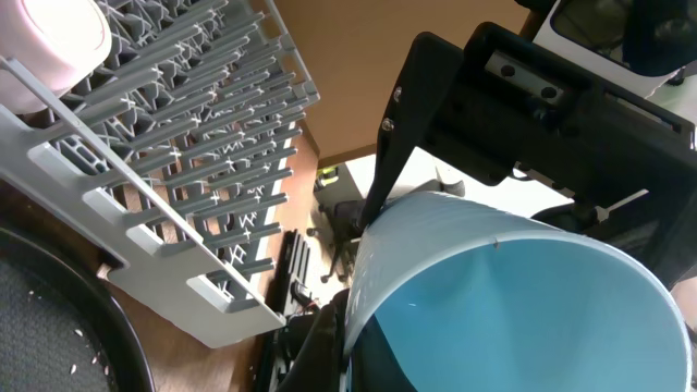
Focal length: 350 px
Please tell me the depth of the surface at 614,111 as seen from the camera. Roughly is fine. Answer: 139 mm
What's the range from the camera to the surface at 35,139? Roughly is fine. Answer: 214 mm
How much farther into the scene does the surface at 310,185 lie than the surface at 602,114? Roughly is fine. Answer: 669 mm
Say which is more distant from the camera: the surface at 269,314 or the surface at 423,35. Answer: the surface at 269,314
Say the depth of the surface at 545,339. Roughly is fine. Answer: 115 mm
